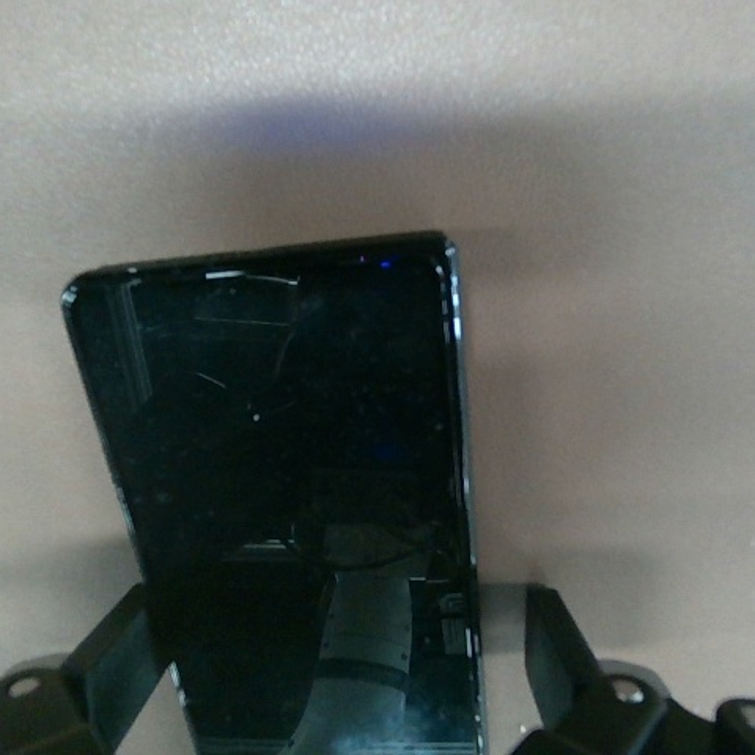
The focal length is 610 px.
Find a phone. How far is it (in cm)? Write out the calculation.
Pixel: (274, 389)
Opposite edges: (124, 514), (470, 491)
Size in pixels = √((470 - 124)² + (514 - 491)²) = 347 px
True size ≈ 7.0 cm
Distance = focal length × true size / size in pixels = 610 × 7.0 / 347 = 12.3 cm
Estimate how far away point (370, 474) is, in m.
0.118
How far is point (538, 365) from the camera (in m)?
0.120
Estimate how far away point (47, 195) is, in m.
0.108
